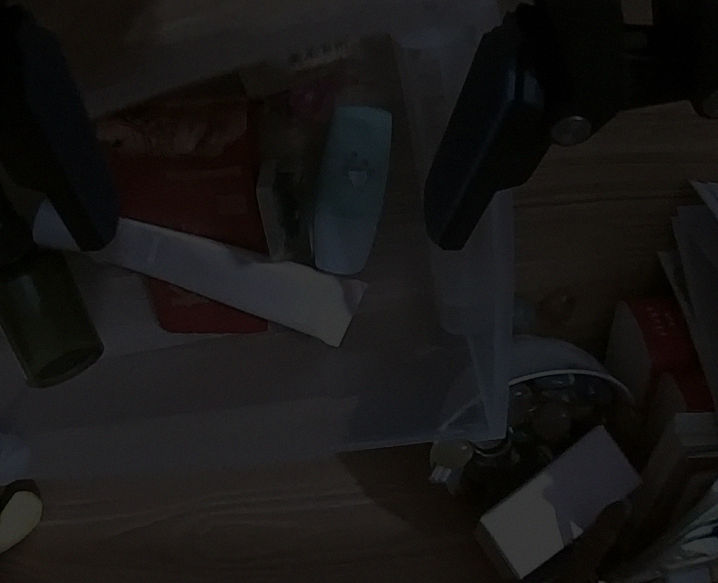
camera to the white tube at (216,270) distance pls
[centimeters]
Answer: 22.8
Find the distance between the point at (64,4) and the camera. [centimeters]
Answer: 16.5
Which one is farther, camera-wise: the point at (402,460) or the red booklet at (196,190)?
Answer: point at (402,460)
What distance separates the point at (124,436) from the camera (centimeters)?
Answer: 23.9
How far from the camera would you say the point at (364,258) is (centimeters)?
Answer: 23.2
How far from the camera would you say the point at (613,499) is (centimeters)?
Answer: 21.4
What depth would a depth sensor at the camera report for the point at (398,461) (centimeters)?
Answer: 32.8
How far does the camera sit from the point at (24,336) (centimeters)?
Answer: 20.7
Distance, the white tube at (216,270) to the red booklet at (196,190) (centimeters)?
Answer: 4.3
